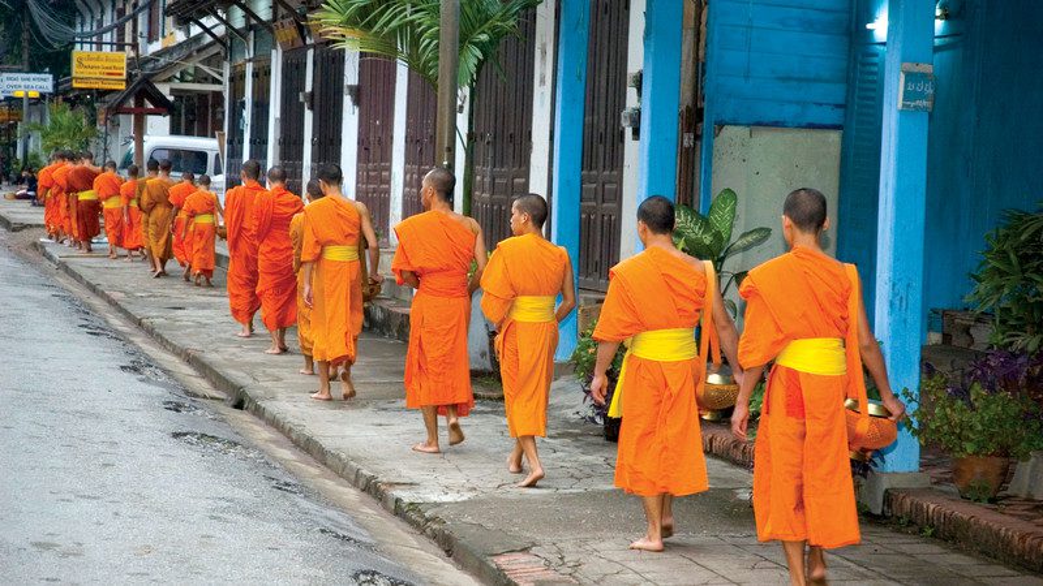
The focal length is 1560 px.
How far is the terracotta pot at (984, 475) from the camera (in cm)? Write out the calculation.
Opposite edges: (951, 469), (1010, 469)
Real size ~ 28.6 cm
Apparent size = 1010 - 951 = 59 px
Depth = focal length * real size / apparent size = 1560 * 28.6 / 59 = 756.2 cm
